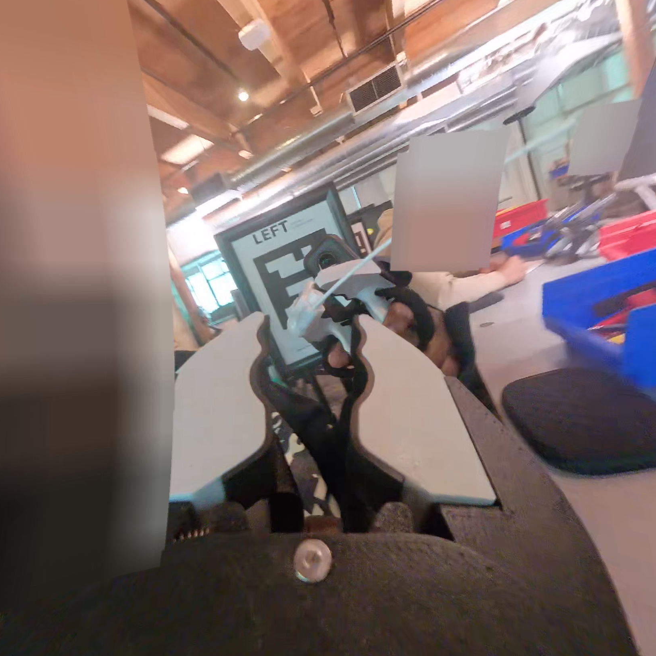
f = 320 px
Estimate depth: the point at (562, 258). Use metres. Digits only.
1.126
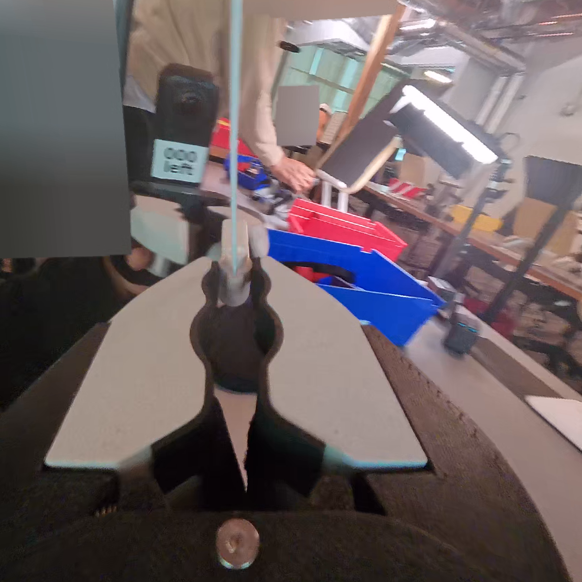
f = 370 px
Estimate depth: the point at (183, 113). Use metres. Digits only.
0.255
